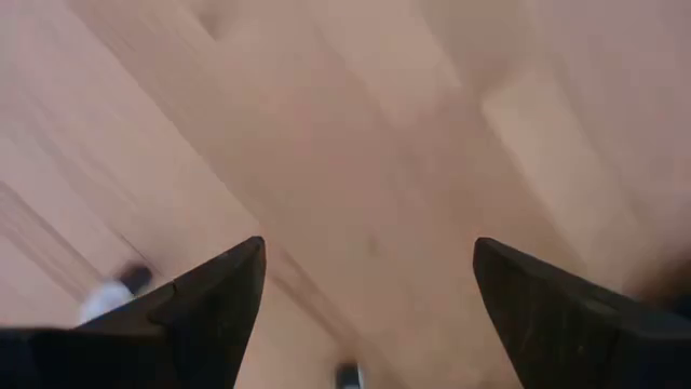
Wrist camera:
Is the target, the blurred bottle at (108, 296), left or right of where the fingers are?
left

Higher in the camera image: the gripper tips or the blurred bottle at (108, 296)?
the gripper tips

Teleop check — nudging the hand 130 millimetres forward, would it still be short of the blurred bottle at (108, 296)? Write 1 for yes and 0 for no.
0

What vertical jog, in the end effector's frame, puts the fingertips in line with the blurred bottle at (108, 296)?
down by 78 millimetres

